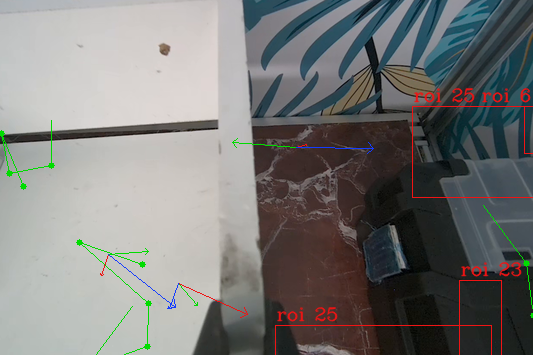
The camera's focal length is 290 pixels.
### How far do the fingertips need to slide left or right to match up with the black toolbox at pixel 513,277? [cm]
21.7 centimeters to the right

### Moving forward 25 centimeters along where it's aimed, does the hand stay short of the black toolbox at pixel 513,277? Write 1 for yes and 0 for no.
0

